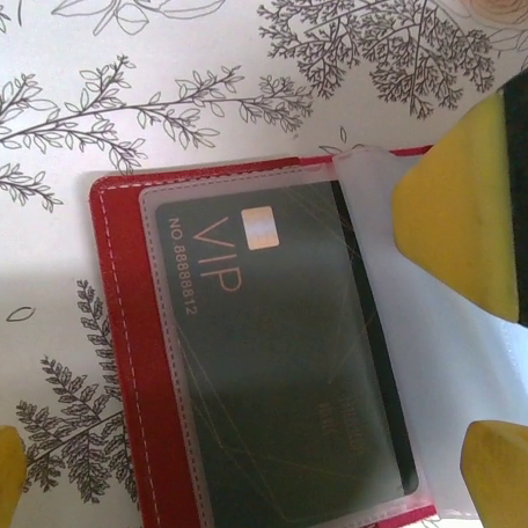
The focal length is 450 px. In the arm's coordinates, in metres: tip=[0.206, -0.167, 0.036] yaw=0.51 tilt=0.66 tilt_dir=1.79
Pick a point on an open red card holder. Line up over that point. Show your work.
Open red card holder: pixel (144, 368)
Where the gripper would land: (230, 431)
Gap right in the image ≈ -0.021 m
Gap up in the image ≈ 0.015 m
Image right, in the arm's axes = (cos(yaw), sin(yaw)) = (cos(0.51), sin(0.51)) = (0.873, 0.488)
Image up, in the arm's axes = (-sin(yaw), cos(yaw)) = (-0.488, 0.873)
Move = gap right · image right + gap up · image up = -0.021 · (0.873, 0.488) + 0.015 · (-0.488, 0.873) = (-0.026, 0.003) m
Goal = tip + move = (0.206, -0.167) + (-0.026, 0.003) = (0.180, -0.164) m
Length of the move = √((-0.026)² + 0.003²) = 0.026 m
Lined up already (within 0.02 m)? 0.026 ≥ 0.02, so no
